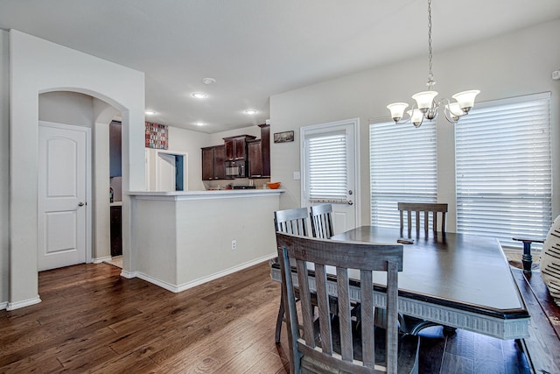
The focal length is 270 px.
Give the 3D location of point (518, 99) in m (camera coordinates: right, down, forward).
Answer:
(2.30, -0.85, 2.59)

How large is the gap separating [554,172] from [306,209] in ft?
7.63

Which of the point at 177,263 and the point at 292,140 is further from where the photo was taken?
the point at 292,140

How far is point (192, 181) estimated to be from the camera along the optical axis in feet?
22.9

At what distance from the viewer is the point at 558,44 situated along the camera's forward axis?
2.45 m

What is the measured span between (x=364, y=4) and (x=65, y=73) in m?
3.08

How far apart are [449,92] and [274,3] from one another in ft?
6.87

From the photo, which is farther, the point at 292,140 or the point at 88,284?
the point at 292,140

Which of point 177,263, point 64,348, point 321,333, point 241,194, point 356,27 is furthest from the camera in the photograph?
point 241,194

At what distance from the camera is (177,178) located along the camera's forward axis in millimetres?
6867

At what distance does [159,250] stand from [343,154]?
2.66m

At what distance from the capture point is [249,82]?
391 cm

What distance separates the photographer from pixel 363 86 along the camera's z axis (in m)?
3.52

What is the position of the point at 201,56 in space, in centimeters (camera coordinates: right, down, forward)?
(-91, -151, 310)

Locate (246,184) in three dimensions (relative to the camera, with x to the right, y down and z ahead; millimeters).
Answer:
(-828, -64, 6590)

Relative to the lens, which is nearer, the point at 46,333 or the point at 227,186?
the point at 46,333

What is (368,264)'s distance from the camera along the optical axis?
34.1 inches

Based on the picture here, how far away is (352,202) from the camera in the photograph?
362 cm

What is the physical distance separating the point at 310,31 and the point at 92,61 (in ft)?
8.15

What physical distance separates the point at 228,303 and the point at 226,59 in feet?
8.95

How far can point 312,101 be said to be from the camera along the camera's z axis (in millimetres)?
4012

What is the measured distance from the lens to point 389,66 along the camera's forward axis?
10.9 ft

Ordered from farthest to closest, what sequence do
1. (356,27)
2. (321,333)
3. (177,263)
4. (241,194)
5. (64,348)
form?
(241,194) → (177,263) → (356,27) → (64,348) → (321,333)
